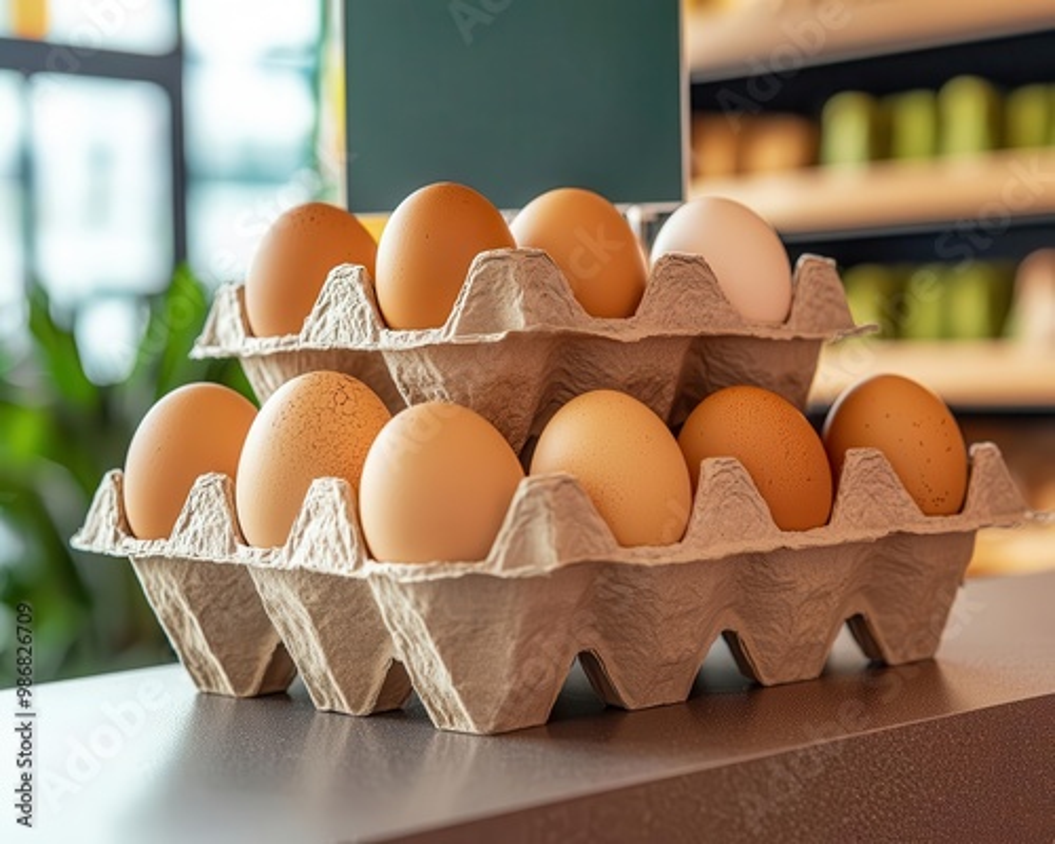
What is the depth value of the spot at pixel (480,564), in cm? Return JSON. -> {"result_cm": 66.3}
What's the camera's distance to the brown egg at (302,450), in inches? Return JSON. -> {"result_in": 28.0}
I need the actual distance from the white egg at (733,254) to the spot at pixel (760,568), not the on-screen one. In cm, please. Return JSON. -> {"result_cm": 9.6}
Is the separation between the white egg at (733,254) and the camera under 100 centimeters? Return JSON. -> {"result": true}
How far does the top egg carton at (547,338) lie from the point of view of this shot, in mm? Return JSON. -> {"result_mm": 724}
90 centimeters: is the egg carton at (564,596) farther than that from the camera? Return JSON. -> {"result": false}
